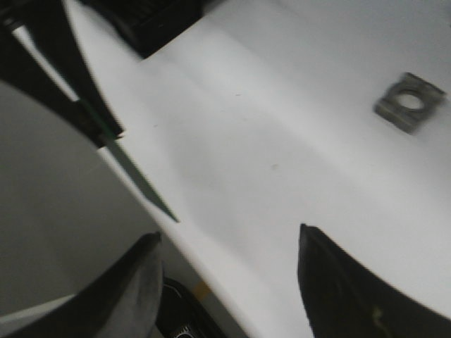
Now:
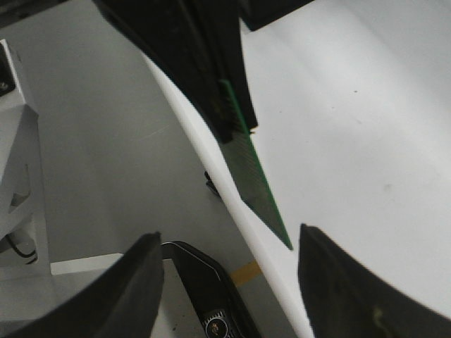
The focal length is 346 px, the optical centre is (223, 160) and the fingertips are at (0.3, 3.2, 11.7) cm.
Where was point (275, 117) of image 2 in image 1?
[175, 127]
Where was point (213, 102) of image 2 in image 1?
[78, 117]
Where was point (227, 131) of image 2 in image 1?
[100, 138]
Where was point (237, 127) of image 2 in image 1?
[105, 134]
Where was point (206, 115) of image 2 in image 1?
[77, 129]
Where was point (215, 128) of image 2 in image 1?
[89, 138]
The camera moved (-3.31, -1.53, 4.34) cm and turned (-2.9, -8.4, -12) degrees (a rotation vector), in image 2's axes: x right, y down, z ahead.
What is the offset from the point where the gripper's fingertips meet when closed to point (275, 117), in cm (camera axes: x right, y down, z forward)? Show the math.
Same point in image 1: (175, 127)
Lens distortion: small
With the camera's turn undone = (175, 127) rotated by (2.9, 8.4, 12) degrees = (235, 106)
Shift in x = 235 - 275 = -40 px
Pixels from centre = 235 - 223 = 12 px
Depth = (focal length * move right - pixels from centre * move ahead) / shift = (346 * (-3.31) - 12 * 4.34) / (-40) = (-1145.26 - 52.08) / (-40) = -1197.34 / (-40) = 29.9 cm
Right of the camera = (x - centre x) * depth / focal length = (275 - 223) * 29.9 / 346 = 4.5 cm
Down from the camera = (y - centre y) * depth / focal length = (117 - 160) * 29.9 / 346 = -3.7 cm
From the fingertips = (right, down, depth) - fingertips = (4.5, -3.7, 29.9) - (0.3, 3.2, 11.7) = (4.2, -6.9, 18.2) cm
Is that point where the fingertips would close? no
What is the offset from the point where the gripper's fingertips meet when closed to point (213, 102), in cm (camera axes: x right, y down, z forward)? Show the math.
Same point in image 1: (78, 117)
Lens distortion: small
With the camera's turn undone = (78, 117) rotated by (2.9, 8.4, 12) degrees = (146, 79)
Shift in x = 146 - 213 = -67 px
Pixels from centre = 146 - 223 = -77 px
Depth = (focal length * move right - pixels from centre * move ahead) / shift = (346 * (-3.31) - (-77) * 4.34) / (-67) = (-1145.26 - (-334.18)) / (-67) = -811.08 / (-67) = 12.1 cm
Right of the camera = (x - centre x) * depth / focal length = (213 - 223) * 12.1 / 346 = -0.3 cm
Down from the camera = (y - centre y) * depth / focal length = (102 - 160) * 12.1 / 346 = -2.0 cm
From the fingertips = (right, down, depth) - fingertips = (-0.3, -2.0, 12.1) - (0.3, 3.2, 11.7) = (-0.6, -5.2, 0.4) cm
Is that point where the fingertips would close? no
